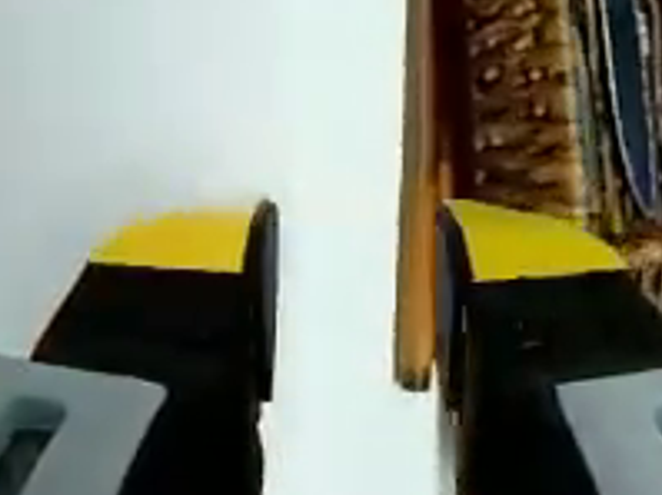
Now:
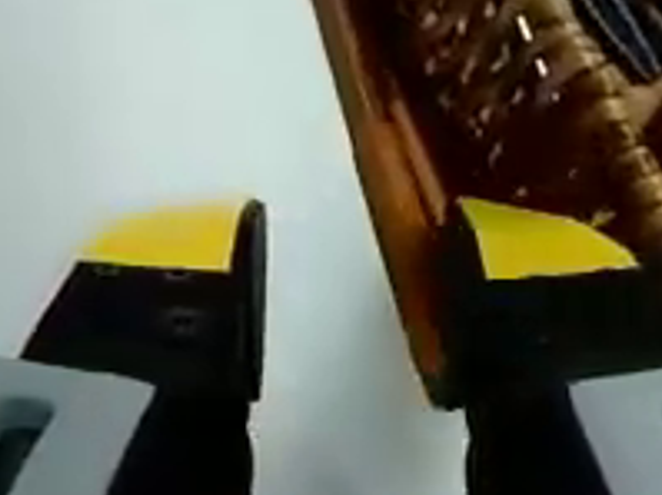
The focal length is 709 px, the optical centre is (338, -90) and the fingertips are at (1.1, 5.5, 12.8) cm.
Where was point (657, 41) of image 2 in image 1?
[661, 164]
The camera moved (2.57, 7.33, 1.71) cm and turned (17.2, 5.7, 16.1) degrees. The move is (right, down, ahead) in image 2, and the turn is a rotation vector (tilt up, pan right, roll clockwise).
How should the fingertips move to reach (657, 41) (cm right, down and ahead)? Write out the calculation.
Match in image 1: (661, 164)
Lens distortion: noticeable, but triangulation still works here
Corrected for the turn = (661, 164) rotated by (-17.2, -5.7, -16.1) degrees = (713, 310)
Disparity in y = 310 − 41 = 269 px
Pixels from centre = 310 − (-90) = 400 px
Depth = (focal length × move down − pixels from centre × move ahead) ÷ disparity = (709 × 7.33 − 400 × 1.71) ÷ 269 = (5196.97 − 684) ÷ 269 = 4512.97 ÷ 269 = 16.8 cm
Right of the camera ≈ 8.2 cm
Down from the camera ≈ 3.4 cm
Offset = (right, down, depth) − fingertips = (8.2, 3.4, 16.8) − (1.1, 5.5, 12.8) = (7.1, -2.1, 4.0) cm
Between the fingers? no
